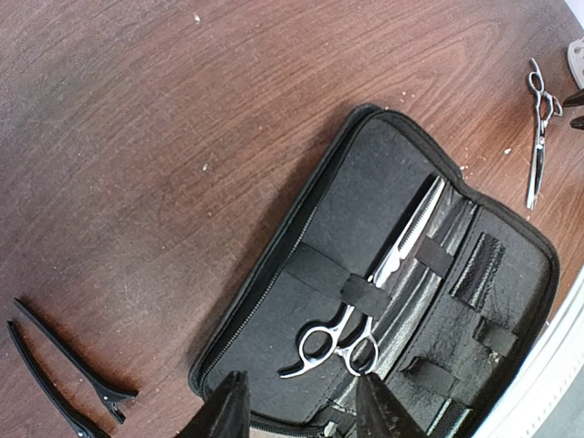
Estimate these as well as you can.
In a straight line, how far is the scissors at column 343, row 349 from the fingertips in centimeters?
9.6 cm

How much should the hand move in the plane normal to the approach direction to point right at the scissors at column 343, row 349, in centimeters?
right 2.6 cm / down 5.8 cm

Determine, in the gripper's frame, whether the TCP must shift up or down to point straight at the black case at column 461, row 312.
down

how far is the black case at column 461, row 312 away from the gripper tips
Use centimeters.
15.4 cm

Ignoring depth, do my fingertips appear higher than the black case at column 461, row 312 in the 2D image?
no

